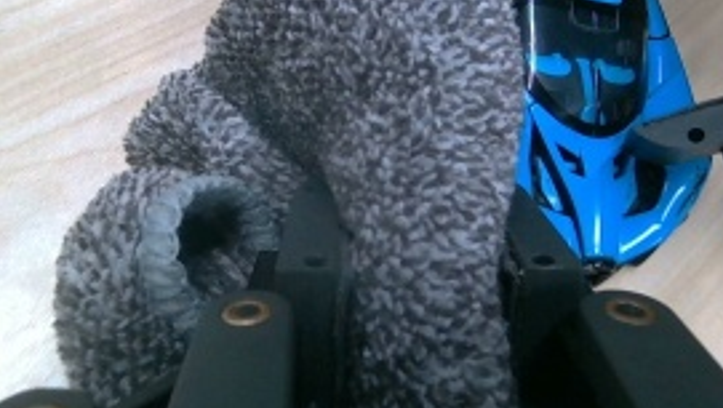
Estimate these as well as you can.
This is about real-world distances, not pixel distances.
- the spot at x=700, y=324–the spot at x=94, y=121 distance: 16.4 centimetres.
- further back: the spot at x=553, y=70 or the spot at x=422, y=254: The spot at x=553, y=70.
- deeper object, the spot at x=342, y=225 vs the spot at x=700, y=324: The spot at x=700, y=324.
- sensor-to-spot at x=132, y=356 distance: 8.0 centimetres.
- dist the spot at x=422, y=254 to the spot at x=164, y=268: 3.5 centimetres.
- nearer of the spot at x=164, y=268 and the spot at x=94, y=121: The spot at x=164, y=268.
